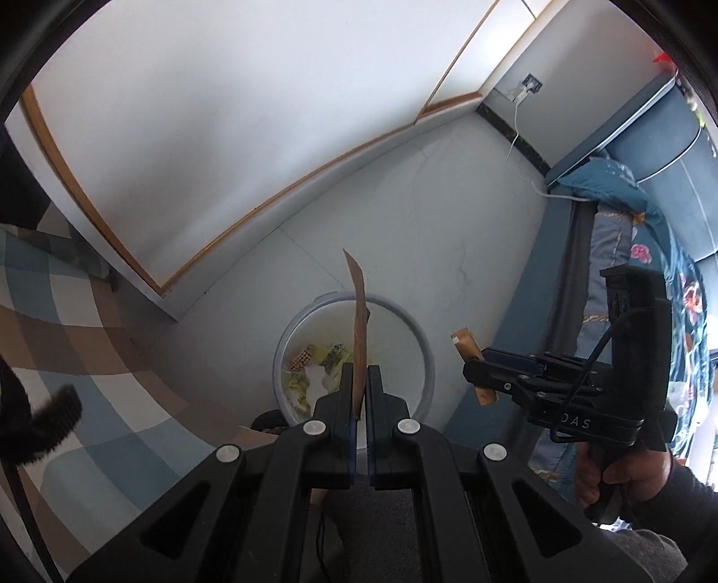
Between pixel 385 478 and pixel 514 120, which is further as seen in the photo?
pixel 514 120

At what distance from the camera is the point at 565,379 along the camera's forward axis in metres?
0.168

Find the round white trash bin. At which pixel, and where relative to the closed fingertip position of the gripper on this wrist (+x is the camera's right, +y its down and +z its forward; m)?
(422,340), offset (0.082, 0.009, 0.215)

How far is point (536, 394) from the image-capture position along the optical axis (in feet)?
0.416

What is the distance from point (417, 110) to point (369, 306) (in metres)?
0.608

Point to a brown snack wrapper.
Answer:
(359, 323)

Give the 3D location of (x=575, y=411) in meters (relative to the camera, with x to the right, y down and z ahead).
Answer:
(0.118, 0.057, 0.108)

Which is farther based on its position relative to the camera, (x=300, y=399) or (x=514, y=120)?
(x=514, y=120)

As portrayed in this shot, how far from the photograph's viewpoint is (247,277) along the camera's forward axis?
0.531 metres

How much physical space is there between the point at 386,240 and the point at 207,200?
0.436 meters

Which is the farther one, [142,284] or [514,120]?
[514,120]

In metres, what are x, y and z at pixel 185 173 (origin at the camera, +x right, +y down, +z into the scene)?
(-0.193, -0.148, 0.239)

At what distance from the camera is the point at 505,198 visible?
2.871 feet

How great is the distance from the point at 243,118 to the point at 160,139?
0.349ft

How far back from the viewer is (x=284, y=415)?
0.274m

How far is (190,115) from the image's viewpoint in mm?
179

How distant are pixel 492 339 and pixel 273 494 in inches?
28.28

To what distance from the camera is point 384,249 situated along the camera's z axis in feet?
2.115

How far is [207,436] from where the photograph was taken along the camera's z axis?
0.206m
